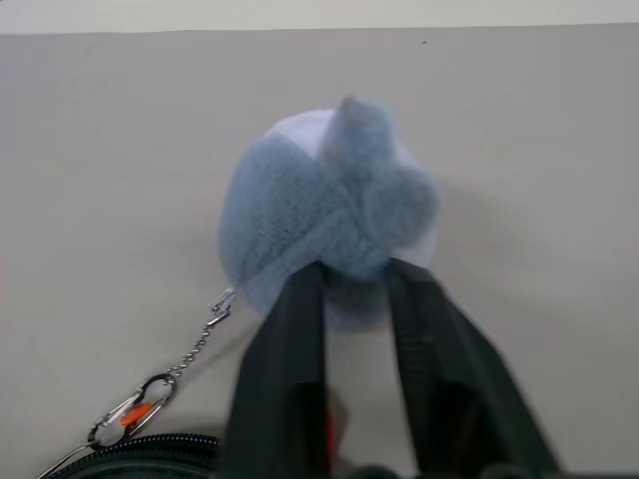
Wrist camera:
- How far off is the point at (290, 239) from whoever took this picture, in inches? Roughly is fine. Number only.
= 4
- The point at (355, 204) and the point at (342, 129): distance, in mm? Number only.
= 18
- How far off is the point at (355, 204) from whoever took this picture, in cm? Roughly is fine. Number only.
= 9
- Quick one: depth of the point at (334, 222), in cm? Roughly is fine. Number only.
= 10
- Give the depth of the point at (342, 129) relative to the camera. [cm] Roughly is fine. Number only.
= 9
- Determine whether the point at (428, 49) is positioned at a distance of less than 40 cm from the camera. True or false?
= True.
